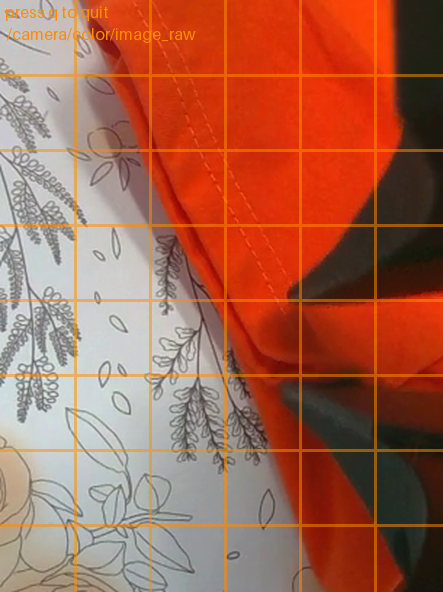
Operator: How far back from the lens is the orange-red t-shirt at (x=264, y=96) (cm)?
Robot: 18.0
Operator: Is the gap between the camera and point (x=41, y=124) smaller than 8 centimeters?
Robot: No.
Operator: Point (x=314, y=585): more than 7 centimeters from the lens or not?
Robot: Yes.
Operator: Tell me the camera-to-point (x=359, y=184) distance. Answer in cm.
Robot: 18.4
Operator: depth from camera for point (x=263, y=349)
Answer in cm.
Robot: 15.1
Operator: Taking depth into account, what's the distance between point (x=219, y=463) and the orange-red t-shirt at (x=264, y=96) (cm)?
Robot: 11.1
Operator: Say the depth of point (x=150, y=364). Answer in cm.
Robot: 15.1
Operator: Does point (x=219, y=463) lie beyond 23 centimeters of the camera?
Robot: No.
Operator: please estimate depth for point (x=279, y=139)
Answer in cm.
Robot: 17.7
